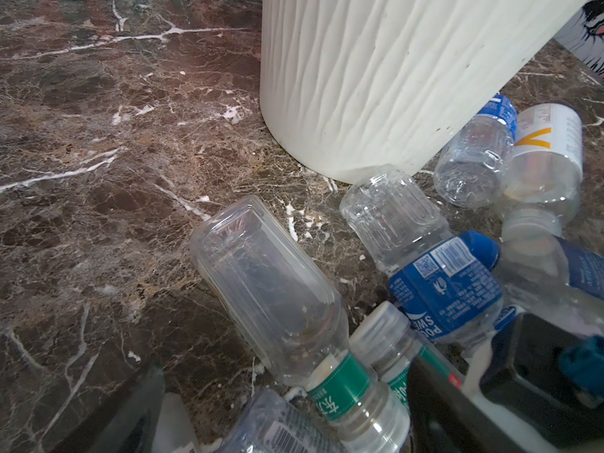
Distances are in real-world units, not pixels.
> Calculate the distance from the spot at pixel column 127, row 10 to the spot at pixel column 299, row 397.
~47.9 centimetres
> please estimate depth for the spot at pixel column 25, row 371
~16.7 centimetres
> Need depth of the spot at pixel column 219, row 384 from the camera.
~19.0 centimetres
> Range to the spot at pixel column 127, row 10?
~35.5 centimetres
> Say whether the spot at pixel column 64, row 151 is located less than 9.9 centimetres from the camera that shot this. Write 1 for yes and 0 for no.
0
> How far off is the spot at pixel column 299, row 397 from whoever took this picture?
~19.8 centimetres
